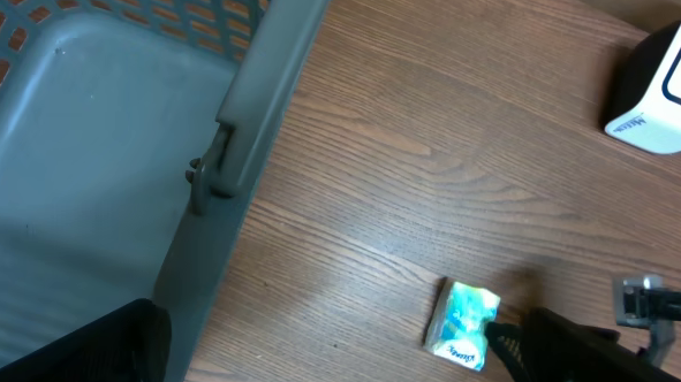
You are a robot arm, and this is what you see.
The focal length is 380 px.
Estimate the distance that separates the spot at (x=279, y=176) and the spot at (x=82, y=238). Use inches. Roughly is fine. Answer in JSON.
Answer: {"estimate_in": 8}
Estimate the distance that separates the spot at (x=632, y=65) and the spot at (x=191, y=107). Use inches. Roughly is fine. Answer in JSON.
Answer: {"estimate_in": 19}
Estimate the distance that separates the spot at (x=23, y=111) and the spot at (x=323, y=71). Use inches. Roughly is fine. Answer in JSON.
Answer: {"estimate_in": 12}
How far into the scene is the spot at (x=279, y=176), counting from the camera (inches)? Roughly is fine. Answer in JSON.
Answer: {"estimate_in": 15}
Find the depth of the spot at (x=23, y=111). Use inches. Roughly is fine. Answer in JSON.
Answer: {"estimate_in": 14}
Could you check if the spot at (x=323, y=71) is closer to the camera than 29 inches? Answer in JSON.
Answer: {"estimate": true}
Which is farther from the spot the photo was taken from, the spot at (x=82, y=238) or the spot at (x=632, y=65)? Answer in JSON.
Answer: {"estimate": "spot at (x=632, y=65)"}
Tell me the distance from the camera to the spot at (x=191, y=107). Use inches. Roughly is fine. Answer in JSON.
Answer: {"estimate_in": 15}
